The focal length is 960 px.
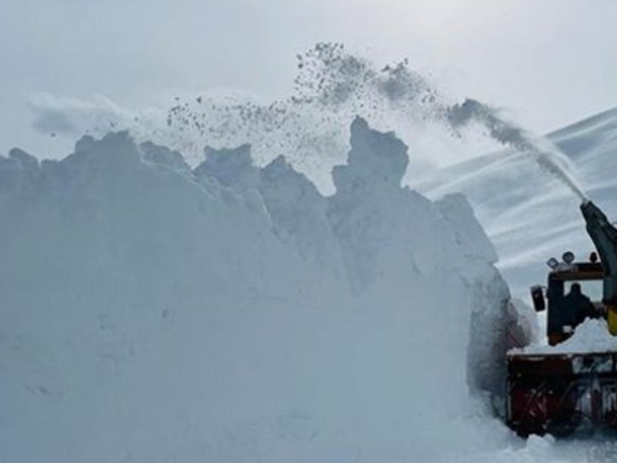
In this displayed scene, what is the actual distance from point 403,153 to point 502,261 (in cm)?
5960

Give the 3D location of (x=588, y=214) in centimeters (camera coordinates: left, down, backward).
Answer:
(-417, -26, -1393)

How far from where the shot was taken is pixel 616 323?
1436cm

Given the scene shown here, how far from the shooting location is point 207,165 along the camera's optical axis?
9432 millimetres

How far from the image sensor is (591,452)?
11.1 metres

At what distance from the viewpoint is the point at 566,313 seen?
15351mm

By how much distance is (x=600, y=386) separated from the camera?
40.1ft

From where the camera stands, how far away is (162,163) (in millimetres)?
7525

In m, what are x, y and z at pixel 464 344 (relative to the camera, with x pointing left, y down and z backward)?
(-2.13, 1.54, -12.92)

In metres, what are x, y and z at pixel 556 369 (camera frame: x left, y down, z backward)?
(-3.26, 1.81, -12.29)

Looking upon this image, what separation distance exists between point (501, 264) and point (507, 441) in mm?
57275

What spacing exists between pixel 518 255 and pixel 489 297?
56783 millimetres

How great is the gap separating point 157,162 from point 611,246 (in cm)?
860

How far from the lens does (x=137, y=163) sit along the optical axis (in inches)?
271

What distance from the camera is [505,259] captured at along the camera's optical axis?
70.1m

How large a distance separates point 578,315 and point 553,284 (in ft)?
2.17

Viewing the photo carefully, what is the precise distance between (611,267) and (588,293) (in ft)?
10.2

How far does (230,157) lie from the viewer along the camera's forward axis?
948 cm
